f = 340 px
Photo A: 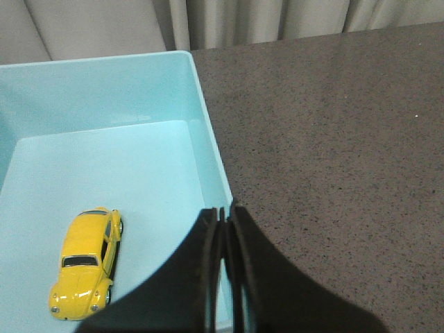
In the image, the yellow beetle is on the left.
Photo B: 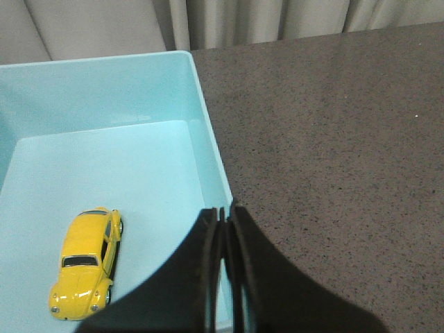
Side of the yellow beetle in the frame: left.
